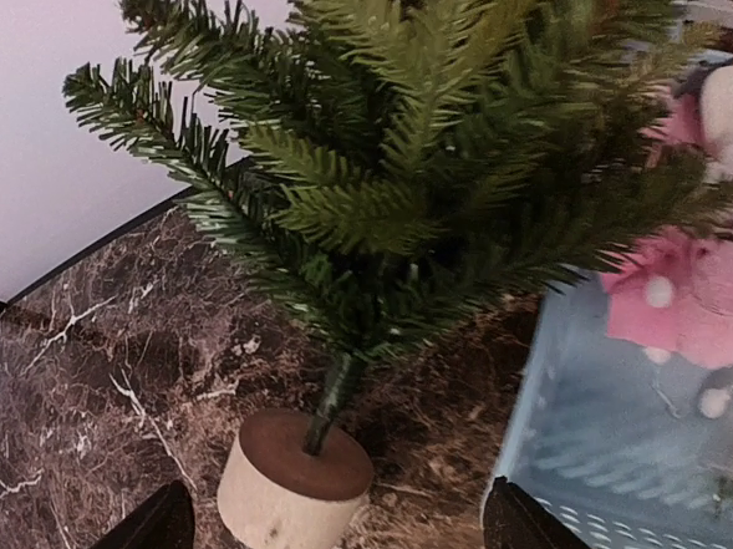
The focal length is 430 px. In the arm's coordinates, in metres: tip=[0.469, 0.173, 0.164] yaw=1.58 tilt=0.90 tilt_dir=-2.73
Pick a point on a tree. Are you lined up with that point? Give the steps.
Tree: pixel (410, 157)
Where the gripper would land if lowered straight down: (460, 470)
Offset right in the image ≈ 0.019 m (measured in the arm's xy plane; from this camera angle, the point appears left of the landing spot)
Offset up in the image ≈ 0.109 m
Image right, in the arm's axes = (cos(yaw), sin(yaw)) = (cos(1.58), sin(1.58)) = (-0.009, 1.000)
Image up, in the arm's axes = (-sin(yaw), cos(yaw)) = (-1.000, -0.009)
Move = offset right * image right + offset up * image up = 0.019 * (-0.009, 1.000) + 0.109 * (-1.000, -0.009) = (-0.109, 0.018) m
Target = tip + move = (0.469, 0.173) + (-0.109, 0.018) = (0.360, 0.191) m
Distance to move = sqrt((-0.109)^2 + 0.018^2) = 0.110 m
Lined up (within 0.02 m)? 0.110 >= 0.02, so no
